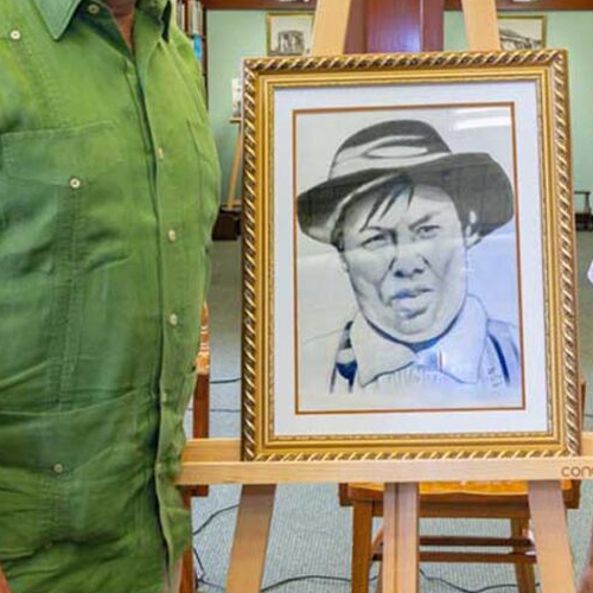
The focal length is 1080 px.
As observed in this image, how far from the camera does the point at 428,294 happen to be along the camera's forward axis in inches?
51.7

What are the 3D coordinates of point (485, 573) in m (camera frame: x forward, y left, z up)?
(3.07, -0.54, -0.79)

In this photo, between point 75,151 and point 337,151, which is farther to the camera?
point 337,151

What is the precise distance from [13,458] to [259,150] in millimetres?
472

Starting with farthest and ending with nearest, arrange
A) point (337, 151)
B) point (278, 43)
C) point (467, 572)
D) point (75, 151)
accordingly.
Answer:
point (278, 43) → point (467, 572) → point (337, 151) → point (75, 151)

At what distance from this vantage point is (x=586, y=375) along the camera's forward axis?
16.1 ft

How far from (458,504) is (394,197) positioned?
1.29 meters

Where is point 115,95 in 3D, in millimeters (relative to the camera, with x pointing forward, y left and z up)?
(1195, 198, 221)

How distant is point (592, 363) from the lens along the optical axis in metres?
5.26

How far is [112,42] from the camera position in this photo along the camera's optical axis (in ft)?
3.98

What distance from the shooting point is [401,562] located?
1.35 metres

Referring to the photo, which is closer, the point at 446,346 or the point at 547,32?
the point at 446,346

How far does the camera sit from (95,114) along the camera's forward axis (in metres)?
1.16

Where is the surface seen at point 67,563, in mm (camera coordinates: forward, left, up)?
(1172, 242, -283)

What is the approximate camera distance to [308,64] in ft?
4.39

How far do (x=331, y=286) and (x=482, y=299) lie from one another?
19 centimetres

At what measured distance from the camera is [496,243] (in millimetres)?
1297

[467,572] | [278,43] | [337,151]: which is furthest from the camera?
[278,43]

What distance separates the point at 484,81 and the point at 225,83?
973 cm

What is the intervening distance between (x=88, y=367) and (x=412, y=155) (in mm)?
466

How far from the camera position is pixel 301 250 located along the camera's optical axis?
52.6 inches

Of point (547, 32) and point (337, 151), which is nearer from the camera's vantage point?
point (337, 151)

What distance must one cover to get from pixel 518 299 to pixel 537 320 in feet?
0.11
